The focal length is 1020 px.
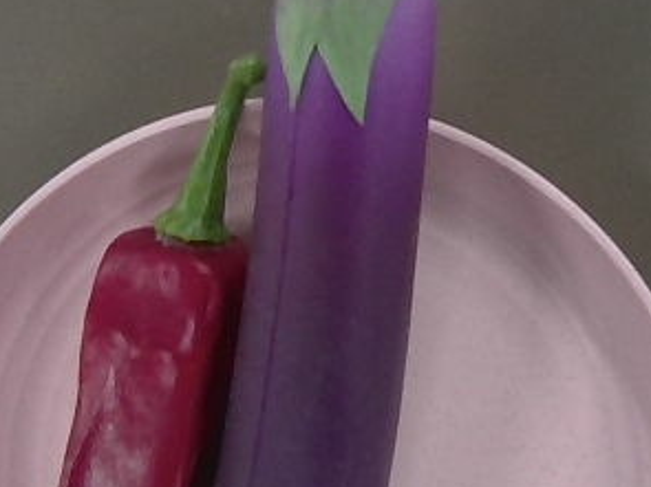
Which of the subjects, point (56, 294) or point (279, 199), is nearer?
point (279, 199)

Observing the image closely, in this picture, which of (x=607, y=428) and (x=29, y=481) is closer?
(x=607, y=428)

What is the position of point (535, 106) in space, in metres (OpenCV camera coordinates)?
(0.055, -0.036, 0.263)

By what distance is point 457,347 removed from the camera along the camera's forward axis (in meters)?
0.27

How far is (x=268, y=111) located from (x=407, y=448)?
99mm

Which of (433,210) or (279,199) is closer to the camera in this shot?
(279,199)

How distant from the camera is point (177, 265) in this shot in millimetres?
235

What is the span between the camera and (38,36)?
0.919 ft

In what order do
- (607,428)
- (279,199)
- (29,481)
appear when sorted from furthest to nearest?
(29,481)
(607,428)
(279,199)

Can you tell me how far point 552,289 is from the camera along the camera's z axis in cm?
25.6

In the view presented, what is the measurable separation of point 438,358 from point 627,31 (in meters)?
0.10

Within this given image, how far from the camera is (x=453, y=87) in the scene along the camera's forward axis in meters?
0.27

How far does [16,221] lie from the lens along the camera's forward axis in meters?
0.26

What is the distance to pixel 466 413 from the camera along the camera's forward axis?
266 mm

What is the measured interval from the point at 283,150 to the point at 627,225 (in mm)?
97

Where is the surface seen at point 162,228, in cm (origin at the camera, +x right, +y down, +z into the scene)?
(-3.9, -0.4, 24.6)

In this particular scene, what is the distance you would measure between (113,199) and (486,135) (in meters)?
0.10

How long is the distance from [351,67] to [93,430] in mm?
102

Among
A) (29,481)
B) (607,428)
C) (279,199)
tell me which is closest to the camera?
(279,199)

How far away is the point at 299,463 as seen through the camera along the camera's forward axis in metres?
0.23

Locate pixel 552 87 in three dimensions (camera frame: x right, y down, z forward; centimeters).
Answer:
(5.9, -4.1, 26.2)

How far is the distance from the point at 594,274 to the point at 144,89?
0.419ft

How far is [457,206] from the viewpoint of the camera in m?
0.26
